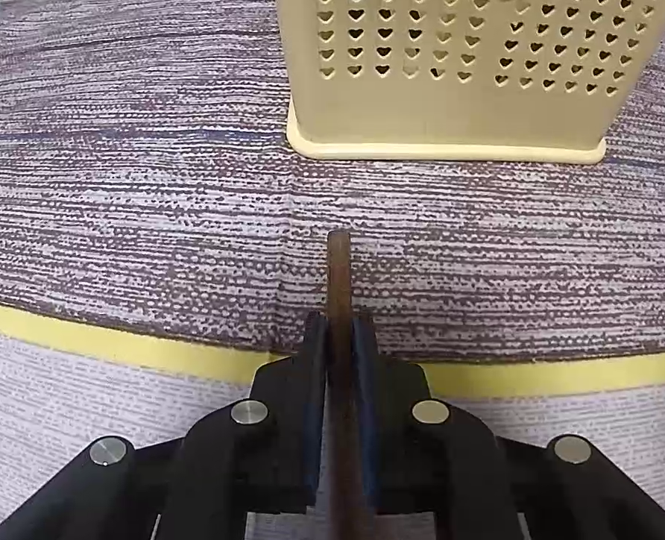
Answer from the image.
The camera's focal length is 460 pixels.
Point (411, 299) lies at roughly 0.138 m from the camera.
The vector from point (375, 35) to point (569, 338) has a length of 0.111 m.
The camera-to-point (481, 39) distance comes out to 0.119 m.
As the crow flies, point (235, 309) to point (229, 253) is 0.020 m.
